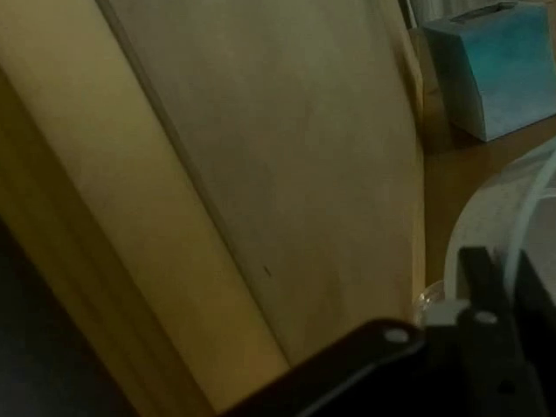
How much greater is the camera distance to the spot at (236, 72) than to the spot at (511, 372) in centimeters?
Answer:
14.3 cm
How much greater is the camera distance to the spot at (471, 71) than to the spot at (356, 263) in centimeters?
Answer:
39.5 cm
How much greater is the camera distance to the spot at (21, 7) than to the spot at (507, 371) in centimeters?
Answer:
4.3 cm
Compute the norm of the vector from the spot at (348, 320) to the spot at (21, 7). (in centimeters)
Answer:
19.4 cm
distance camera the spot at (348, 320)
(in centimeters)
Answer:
29.0 cm
